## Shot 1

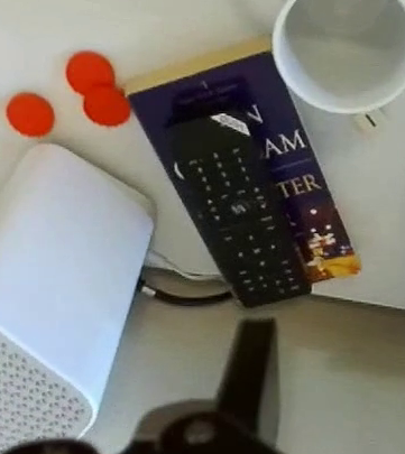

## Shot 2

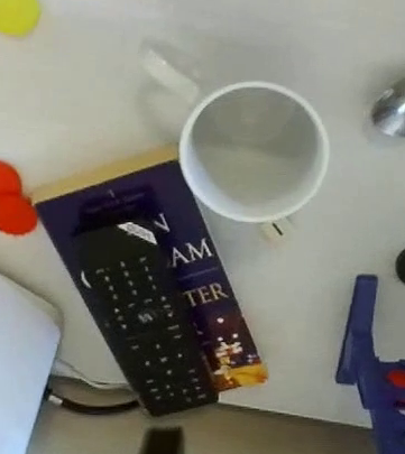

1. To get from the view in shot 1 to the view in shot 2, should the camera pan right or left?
Right
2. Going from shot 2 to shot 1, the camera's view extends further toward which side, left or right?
Left
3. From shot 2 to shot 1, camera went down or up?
Down
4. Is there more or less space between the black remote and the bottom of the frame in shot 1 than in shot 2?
More
